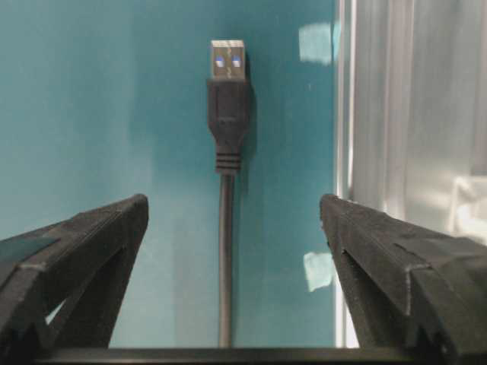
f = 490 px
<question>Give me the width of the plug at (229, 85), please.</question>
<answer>15 mm</answer>
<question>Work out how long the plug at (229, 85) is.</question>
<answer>48 mm</answer>
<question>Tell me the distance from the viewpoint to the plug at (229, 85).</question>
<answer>177 mm</answer>
